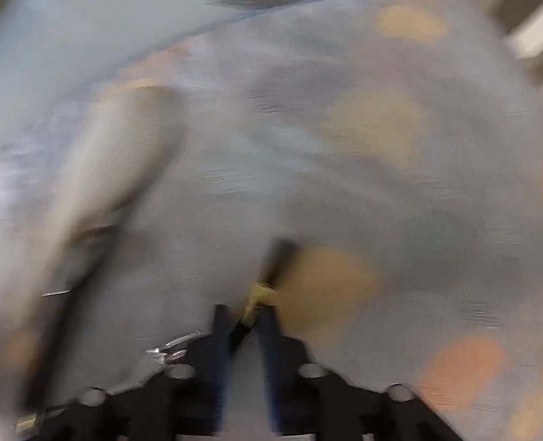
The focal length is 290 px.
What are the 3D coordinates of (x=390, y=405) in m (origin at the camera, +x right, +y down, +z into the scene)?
(0.033, 0.047, 0.060)

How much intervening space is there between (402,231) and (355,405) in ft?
0.275

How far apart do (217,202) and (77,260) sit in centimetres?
9.0

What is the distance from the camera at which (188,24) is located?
0.542 feet

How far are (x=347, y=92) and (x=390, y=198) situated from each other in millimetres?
60

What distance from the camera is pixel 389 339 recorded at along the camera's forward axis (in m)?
0.116

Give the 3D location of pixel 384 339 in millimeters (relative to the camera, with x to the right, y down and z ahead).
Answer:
(52, 52, 116)

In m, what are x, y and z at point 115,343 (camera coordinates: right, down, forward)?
(-0.082, 0.065, 0.128)

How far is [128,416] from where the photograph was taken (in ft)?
0.183

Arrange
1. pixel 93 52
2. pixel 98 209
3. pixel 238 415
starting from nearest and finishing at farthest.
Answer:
pixel 238 415
pixel 98 209
pixel 93 52

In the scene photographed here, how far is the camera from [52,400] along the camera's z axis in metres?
0.123

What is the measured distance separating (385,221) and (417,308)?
1.67 inches

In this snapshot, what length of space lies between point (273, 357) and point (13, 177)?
228 mm

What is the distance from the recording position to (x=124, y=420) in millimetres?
55

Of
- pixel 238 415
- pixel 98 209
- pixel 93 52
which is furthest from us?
pixel 93 52

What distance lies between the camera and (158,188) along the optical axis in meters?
0.140

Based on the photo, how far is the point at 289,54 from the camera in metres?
0.148

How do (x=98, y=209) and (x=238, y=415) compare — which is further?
(x=98, y=209)

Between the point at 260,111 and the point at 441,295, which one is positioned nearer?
the point at 441,295

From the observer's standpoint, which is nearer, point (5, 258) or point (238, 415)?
point (238, 415)

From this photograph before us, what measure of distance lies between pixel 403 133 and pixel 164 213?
128mm

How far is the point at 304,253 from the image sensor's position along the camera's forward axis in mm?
127

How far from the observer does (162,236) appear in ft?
0.445
